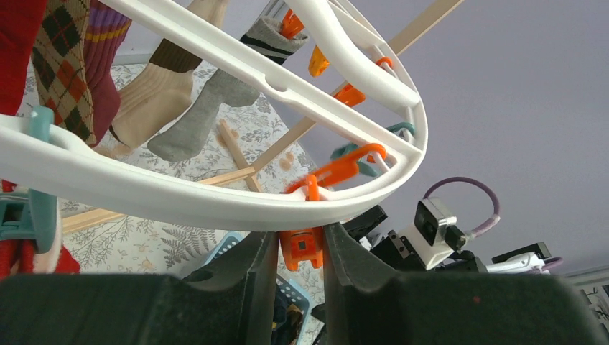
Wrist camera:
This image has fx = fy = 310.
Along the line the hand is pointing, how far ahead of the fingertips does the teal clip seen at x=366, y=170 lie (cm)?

1.8 centimeters

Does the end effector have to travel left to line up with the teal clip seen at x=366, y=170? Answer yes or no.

no

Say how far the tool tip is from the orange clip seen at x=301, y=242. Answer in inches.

0.9 inches

